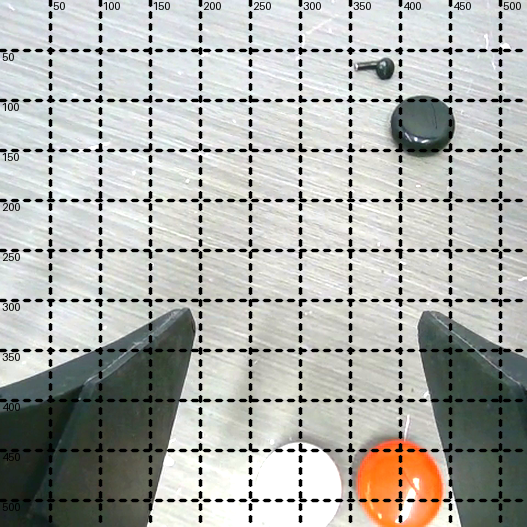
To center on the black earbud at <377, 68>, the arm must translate right.
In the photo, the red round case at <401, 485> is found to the right of the gripper.
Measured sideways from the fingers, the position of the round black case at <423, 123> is 87 mm to the right.
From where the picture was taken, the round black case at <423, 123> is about 324 mm away.
